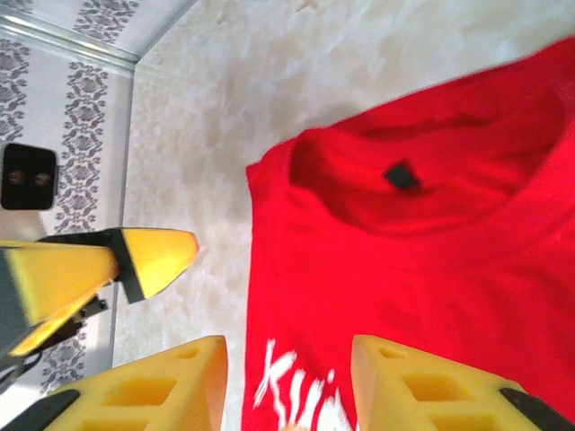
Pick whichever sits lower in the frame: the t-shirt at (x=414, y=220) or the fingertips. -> the fingertips
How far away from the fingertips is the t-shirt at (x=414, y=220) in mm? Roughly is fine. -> 117 millimeters
